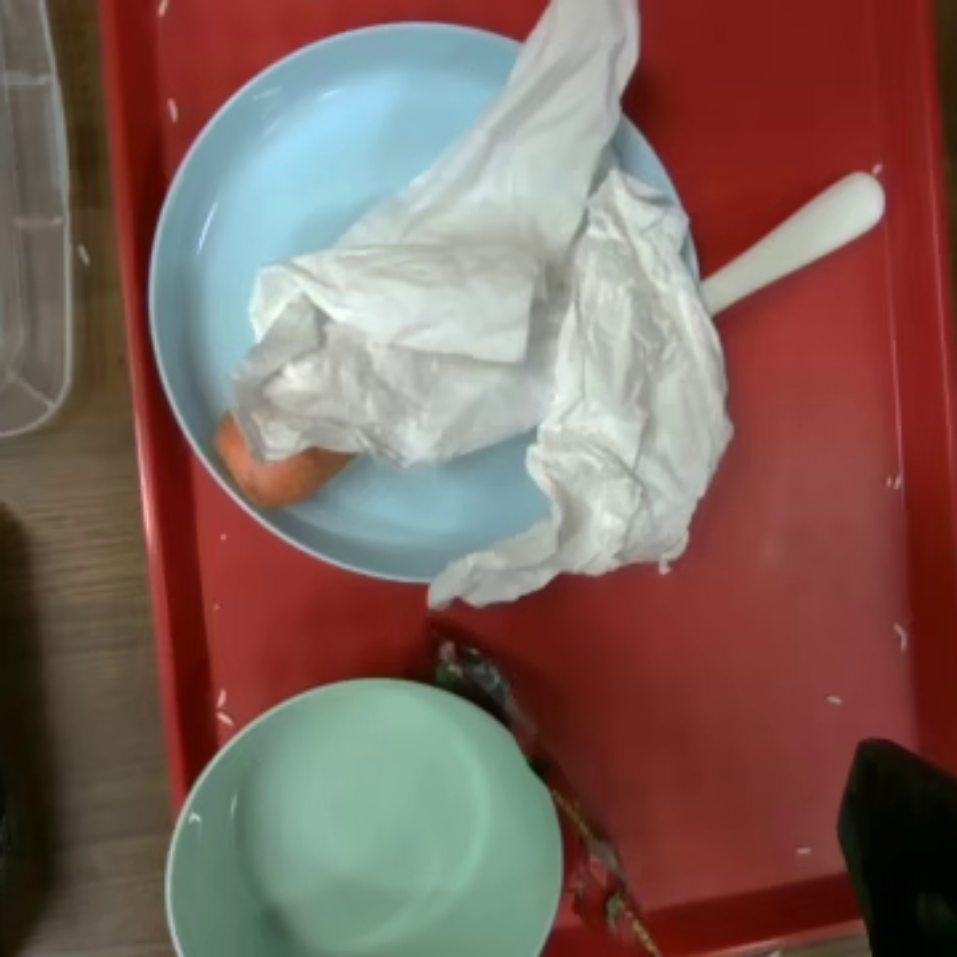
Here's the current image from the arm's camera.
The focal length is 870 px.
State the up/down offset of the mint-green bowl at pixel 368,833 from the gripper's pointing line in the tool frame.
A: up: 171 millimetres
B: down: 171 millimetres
B
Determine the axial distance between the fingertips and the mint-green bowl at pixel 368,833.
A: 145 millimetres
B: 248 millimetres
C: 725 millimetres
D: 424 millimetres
A
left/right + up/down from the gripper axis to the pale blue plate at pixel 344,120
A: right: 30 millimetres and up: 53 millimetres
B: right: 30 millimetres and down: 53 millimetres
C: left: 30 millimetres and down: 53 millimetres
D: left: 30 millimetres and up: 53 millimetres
D
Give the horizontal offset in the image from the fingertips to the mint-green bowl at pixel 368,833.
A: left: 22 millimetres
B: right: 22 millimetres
A
